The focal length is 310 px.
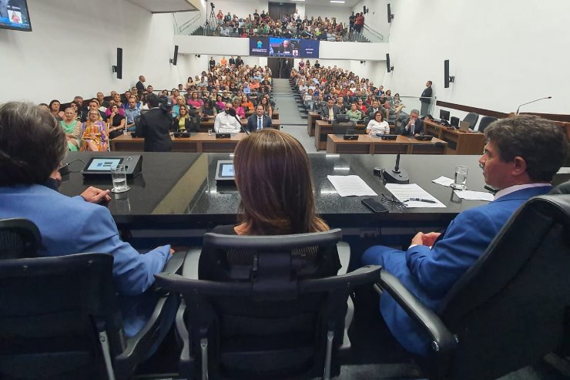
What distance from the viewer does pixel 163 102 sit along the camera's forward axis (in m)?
4.16

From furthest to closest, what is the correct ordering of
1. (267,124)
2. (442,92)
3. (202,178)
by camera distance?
(442,92) → (267,124) → (202,178)

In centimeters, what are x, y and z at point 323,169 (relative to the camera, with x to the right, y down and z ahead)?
(23, -12, 192)

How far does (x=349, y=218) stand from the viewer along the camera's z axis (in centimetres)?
134

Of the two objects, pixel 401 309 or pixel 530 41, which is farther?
pixel 530 41

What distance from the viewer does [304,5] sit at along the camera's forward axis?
18.2m

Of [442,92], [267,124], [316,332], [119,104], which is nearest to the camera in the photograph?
[316,332]

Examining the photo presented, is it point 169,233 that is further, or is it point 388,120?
point 388,120

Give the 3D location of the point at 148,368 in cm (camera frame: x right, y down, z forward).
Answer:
(-64, 83, 147)

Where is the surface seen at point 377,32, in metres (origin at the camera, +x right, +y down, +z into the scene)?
(4.32, -7.32, 14.59)

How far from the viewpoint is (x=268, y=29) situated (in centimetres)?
1493

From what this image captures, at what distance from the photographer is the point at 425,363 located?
3.59ft

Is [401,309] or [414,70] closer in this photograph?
[401,309]

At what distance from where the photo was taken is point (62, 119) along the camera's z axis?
4.73 metres

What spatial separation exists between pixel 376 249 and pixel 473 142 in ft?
18.5

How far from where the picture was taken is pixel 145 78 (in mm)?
10828

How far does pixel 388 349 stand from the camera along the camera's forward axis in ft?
5.31

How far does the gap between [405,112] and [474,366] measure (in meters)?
9.64

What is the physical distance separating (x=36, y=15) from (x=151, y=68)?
594 centimetres

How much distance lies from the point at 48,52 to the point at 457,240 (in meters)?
7.85

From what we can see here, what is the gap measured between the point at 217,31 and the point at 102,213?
14819mm

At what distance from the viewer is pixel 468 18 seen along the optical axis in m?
7.90

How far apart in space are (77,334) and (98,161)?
1.12 m
